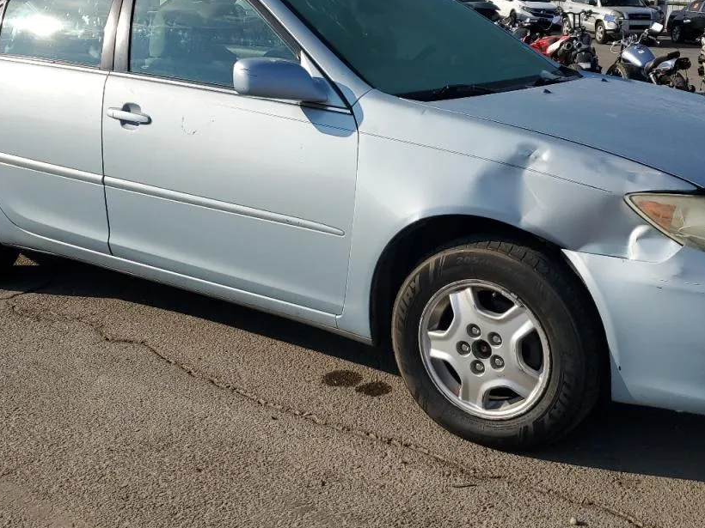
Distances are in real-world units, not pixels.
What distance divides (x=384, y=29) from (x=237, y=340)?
57.8 inches

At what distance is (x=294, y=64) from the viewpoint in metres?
3.31

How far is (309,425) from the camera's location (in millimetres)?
3374

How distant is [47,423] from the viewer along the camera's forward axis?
3388 mm

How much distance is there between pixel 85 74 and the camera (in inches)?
158

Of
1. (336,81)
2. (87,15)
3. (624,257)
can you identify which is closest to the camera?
(624,257)

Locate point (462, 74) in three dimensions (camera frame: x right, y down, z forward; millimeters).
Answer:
(436, -755, 3734)

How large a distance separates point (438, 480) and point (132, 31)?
2244 mm

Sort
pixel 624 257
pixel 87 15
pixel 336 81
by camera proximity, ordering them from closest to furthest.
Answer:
pixel 624 257 < pixel 336 81 < pixel 87 15

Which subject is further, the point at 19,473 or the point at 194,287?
the point at 194,287

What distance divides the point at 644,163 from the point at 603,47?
2438 cm

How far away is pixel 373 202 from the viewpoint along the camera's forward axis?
3.21 m

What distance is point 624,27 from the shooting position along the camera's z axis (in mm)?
20711

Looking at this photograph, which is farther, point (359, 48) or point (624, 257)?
point (359, 48)

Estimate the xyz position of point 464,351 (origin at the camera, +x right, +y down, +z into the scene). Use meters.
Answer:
(0.37, 0.29, 3.16)

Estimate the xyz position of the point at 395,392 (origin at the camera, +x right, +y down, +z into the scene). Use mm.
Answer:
(167, 494, 3648)

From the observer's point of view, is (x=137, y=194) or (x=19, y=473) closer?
(x=19, y=473)

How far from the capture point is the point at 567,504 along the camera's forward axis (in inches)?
113

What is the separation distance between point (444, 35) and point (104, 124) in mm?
1478

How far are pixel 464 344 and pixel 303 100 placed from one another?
40.0 inches

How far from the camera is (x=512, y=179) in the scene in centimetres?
296

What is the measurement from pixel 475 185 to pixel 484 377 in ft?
2.10

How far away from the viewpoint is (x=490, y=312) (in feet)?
10.1
